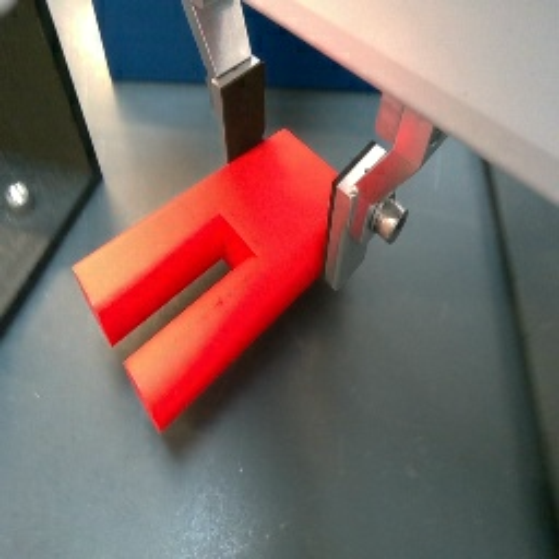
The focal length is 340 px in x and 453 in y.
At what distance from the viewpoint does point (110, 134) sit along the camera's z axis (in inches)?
8.01

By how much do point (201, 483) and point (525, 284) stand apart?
0.476ft

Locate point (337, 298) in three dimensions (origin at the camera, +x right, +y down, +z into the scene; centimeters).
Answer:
(2.9, 0.6, 15.2)

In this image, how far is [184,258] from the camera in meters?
0.133

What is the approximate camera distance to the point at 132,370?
0.356 ft

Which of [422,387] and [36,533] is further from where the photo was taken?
[422,387]

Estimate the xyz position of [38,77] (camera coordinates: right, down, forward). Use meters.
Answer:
(-0.102, -0.066, 0.146)

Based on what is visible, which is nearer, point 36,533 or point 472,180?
point 36,533

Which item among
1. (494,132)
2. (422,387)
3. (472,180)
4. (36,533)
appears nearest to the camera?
(494,132)

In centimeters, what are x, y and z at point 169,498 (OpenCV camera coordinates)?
(-3.4, 5.4, 11.0)

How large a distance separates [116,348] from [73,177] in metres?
0.081

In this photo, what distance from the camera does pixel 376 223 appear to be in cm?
11.4

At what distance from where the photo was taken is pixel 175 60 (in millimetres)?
225

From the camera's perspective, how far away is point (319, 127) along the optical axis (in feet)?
0.704

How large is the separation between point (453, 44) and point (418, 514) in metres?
0.104

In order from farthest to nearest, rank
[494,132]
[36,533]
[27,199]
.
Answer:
[27,199] > [36,533] > [494,132]

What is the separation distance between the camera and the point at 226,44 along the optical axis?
135mm

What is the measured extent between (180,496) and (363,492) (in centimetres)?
6.1

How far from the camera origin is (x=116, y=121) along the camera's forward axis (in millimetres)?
210

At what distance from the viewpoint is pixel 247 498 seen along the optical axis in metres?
0.111

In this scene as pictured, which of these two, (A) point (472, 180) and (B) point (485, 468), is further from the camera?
(A) point (472, 180)

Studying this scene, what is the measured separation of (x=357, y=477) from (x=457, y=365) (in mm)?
57

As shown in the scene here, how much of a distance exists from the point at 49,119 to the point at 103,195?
3.5cm
